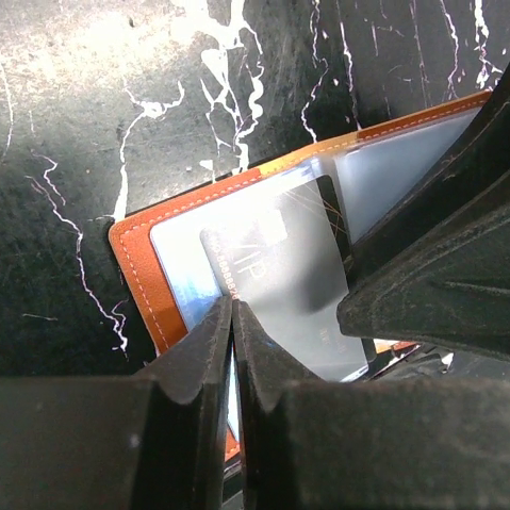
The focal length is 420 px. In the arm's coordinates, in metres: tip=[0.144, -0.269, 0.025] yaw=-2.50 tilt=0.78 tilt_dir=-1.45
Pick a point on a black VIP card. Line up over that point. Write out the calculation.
Black VIP card: at (276, 258)
Spot straight below the gripper: (217, 300)
Error right in the picture ≈ 0.018 m
Error up in the picture ≈ 0.018 m
Picture right, in the arm's axes = (cos(yaw), sin(yaw)) = (cos(-2.50), sin(-2.50)) = (-0.801, -0.598)
Picture up, in the arm's axes = (-sin(yaw), cos(yaw)) = (0.598, -0.801)
Move = error right * picture right + error up * picture up = 0.018 * (-0.801, -0.598) + 0.018 * (0.598, -0.801) = (-0.004, -0.025) m
Goal = tip + move = (0.144, -0.269) + (-0.004, -0.025) = (0.140, -0.294) m
Distance to move = sqrt((-0.004)^2 + (-0.025)^2) = 0.025 m
Lined up before moving (within 0.02 m)? 0.025 >= 0.02, so no
